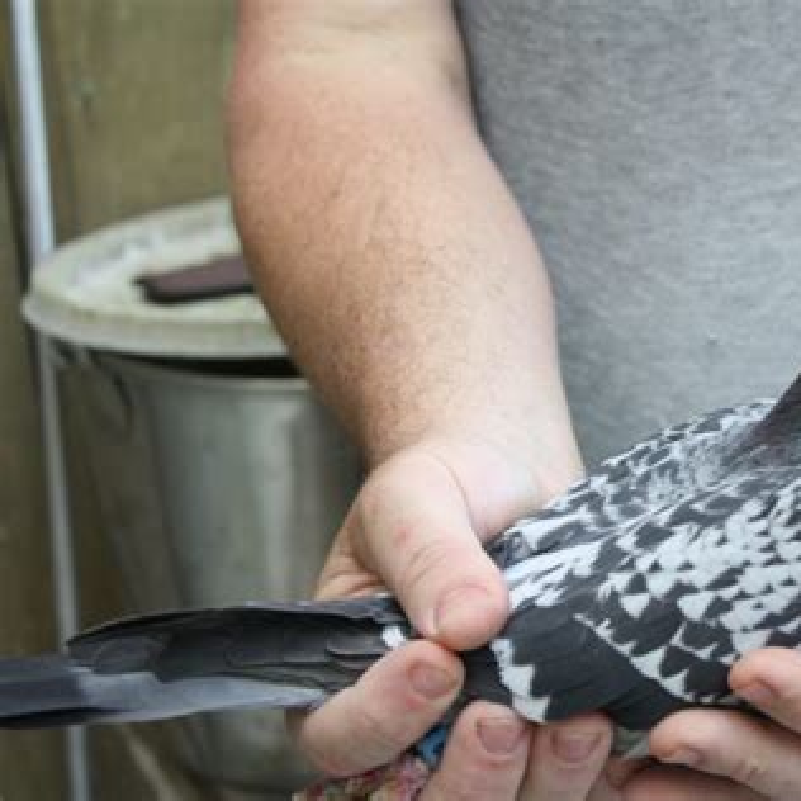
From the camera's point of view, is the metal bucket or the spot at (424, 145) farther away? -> metal bucket
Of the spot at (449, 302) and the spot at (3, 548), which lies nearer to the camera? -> spot at (449, 302)
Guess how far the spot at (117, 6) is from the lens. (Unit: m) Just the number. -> 2.69
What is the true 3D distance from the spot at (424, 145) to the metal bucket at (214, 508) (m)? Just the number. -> 0.61
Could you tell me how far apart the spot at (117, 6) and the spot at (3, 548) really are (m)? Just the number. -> 0.48
